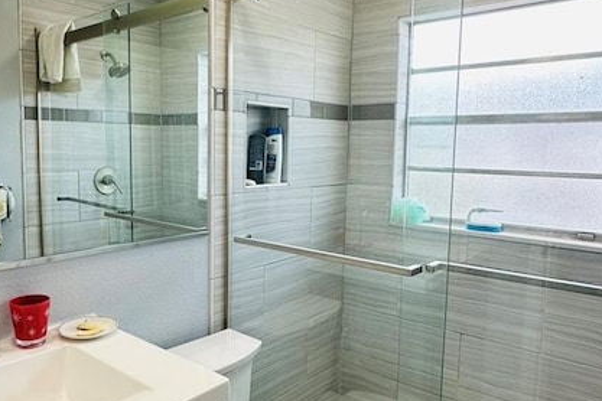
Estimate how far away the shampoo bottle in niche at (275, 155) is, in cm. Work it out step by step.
Edges: (275, 127), (272, 184)
Actual size ≈ 23.5 cm
Size in the image = √((275 - 272)² + (184 - 127)²) = 57 px
Focal length ≈ 500 px
Distance from the camera = focal length · actual size / size in the image = 500 · 23.5 / 57 = 206.1 cm
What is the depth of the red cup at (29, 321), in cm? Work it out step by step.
Edges: (29, 294), (29, 348)
Actual size ≈ 13.6 cm
Size in the image = 348 - 294 = 54 px
Distance from the camera = focal length · actual size / size in the image = 500 · 13.6 / 54 = 125.9 cm
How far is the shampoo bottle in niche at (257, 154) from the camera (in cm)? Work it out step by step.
Edges: (258, 130), (256, 185)
Actual size ≈ 21.8 cm
Size in the image = √((258 - 256)² + (185 - 130)²) = 55 px
Distance from the camera = focal length · actual size / size in the image = 500 · 21.8 / 55 = 198.2 cm
